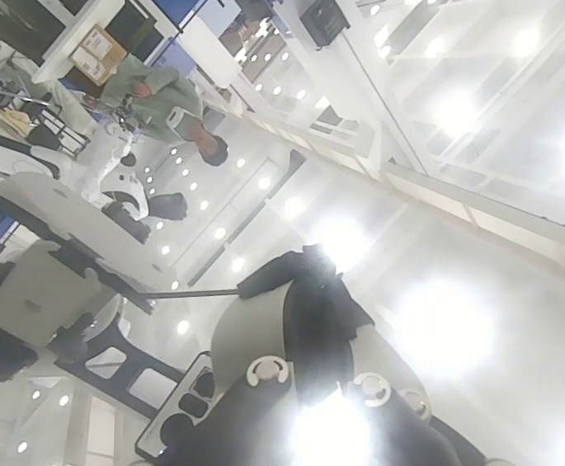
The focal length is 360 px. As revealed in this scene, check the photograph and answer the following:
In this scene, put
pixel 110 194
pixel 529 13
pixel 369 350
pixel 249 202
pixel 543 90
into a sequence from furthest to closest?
1. pixel 249 202
2. pixel 529 13
3. pixel 543 90
4. pixel 110 194
5. pixel 369 350

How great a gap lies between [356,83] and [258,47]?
186.2 centimetres

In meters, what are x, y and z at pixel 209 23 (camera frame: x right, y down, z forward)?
(-0.926, -2.814, 5.913)

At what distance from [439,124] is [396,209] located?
134.0cm

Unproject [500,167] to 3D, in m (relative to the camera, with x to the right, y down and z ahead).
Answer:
(2.588, -0.745, 4.217)

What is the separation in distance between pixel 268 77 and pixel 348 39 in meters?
1.963

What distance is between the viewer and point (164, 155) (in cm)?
762.7

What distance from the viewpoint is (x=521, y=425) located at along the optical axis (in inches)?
101.94

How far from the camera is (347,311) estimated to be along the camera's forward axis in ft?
0.385

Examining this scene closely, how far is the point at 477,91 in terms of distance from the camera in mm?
5196

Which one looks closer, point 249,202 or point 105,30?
point 105,30

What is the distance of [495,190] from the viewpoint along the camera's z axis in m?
4.135

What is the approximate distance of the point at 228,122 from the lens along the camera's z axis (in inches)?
310.94

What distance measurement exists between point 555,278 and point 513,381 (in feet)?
3.486

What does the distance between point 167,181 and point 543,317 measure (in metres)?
6.823

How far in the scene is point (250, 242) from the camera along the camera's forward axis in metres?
6.651

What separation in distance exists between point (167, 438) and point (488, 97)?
5.888 meters

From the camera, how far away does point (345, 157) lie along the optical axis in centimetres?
637.3

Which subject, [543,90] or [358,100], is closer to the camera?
[543,90]

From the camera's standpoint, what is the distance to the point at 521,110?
4.369 meters

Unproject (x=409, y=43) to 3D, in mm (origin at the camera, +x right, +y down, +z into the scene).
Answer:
(2086, -2919, 6223)

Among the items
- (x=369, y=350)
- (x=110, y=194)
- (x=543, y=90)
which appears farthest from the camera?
(x=543, y=90)
